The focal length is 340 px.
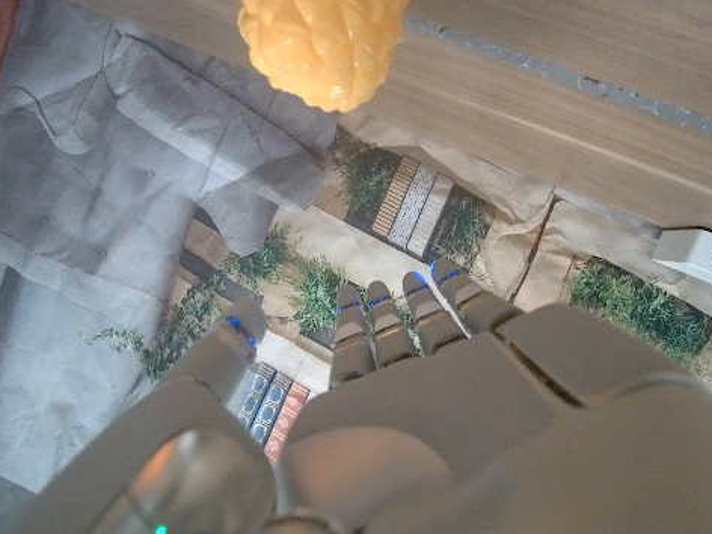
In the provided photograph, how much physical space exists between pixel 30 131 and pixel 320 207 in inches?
21.15

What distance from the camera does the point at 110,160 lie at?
24.25 inches

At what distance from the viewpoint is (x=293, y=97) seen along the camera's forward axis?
55.2 cm

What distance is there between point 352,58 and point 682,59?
0.604ft

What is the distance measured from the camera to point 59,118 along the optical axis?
637 mm

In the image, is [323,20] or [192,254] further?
[192,254]

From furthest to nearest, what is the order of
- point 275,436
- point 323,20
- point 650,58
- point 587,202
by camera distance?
1. point 275,436
2. point 587,202
3. point 650,58
4. point 323,20

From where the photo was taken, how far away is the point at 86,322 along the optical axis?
2.157ft

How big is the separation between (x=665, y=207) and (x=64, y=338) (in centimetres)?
95.5

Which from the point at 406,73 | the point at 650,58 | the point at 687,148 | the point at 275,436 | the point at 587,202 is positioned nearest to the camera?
the point at 650,58

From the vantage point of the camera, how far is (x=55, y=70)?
63.9 cm

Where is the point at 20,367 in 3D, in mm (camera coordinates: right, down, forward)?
(-602, 168, 675)

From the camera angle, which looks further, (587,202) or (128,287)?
(128,287)

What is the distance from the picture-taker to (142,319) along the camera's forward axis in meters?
0.65

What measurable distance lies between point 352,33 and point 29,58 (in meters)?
0.77

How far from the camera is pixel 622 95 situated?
22.3 cm

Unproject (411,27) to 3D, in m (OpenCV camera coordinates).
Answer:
(0.044, -0.170, 0.262)

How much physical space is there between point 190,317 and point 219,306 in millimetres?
58

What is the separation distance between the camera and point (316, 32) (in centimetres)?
15.7

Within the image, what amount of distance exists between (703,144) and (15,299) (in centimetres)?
96.9

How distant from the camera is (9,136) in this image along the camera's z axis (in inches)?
26.10

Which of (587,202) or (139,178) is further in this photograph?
(139,178)

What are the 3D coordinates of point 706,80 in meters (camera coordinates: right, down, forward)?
(0.203, -0.099, 0.178)
